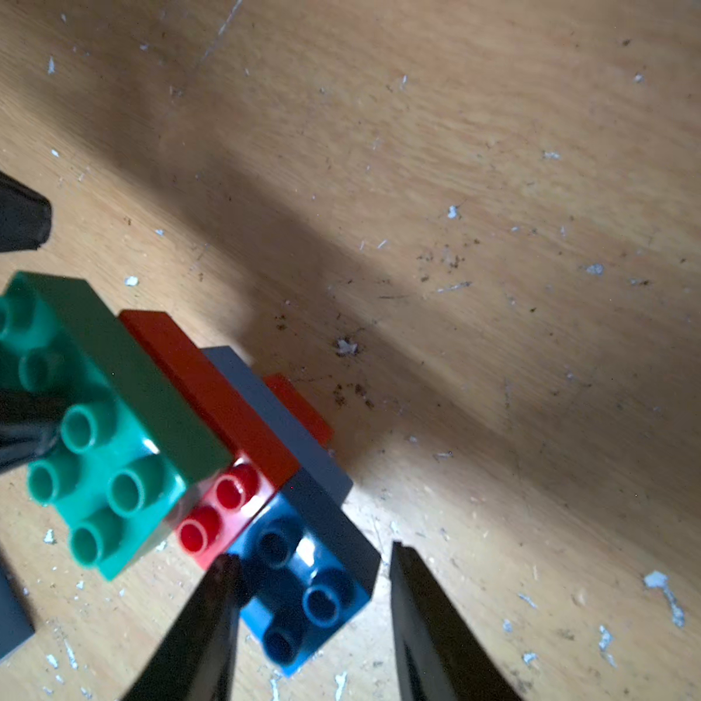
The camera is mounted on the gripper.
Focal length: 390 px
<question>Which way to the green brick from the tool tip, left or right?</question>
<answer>Left</answer>
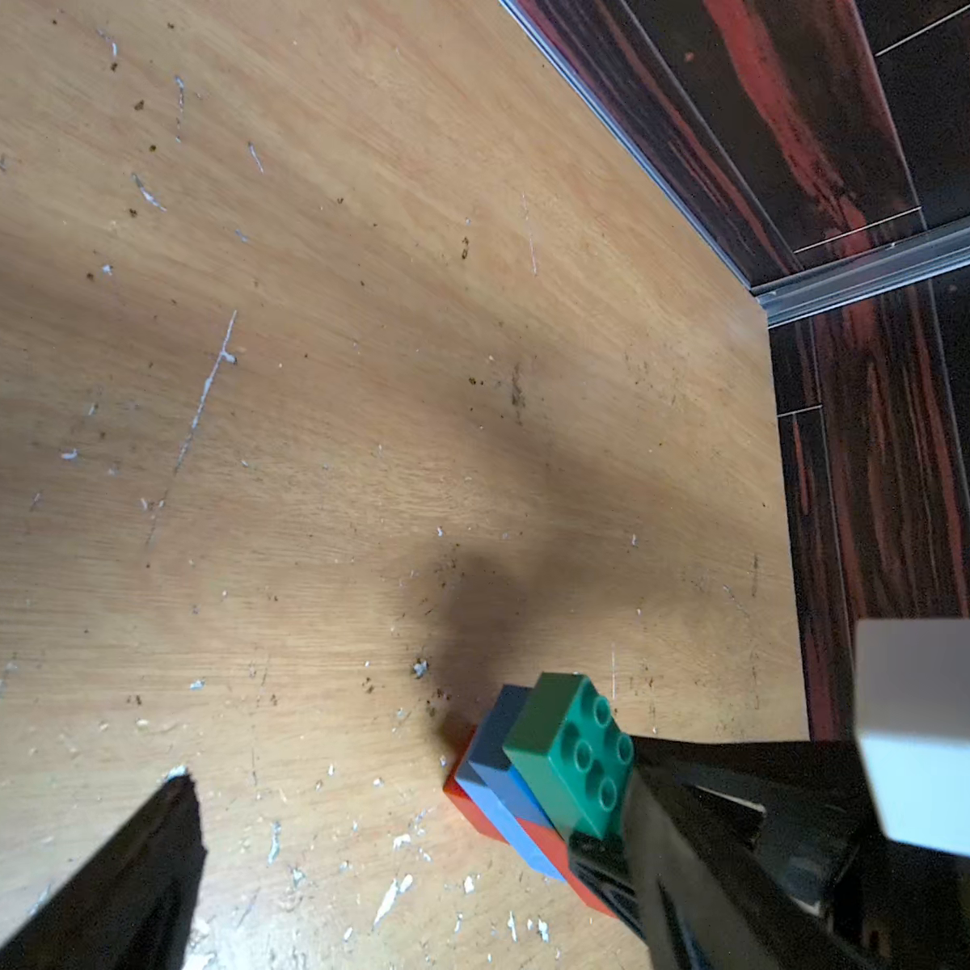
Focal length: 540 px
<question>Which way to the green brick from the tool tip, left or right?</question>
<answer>Right</answer>
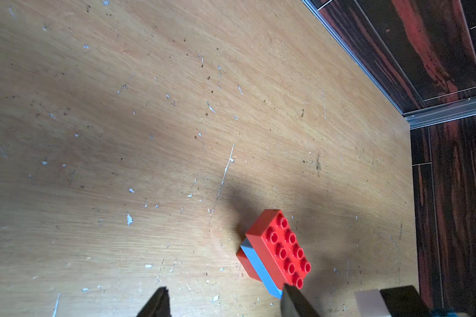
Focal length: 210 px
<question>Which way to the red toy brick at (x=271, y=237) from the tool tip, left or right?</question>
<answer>Right</answer>
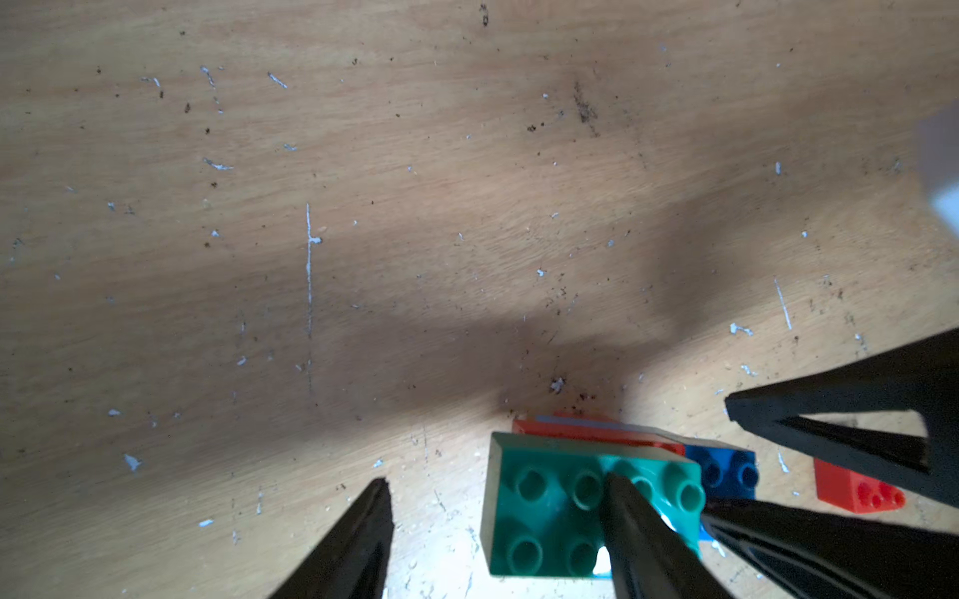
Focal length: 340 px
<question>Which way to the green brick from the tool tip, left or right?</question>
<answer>Right</answer>
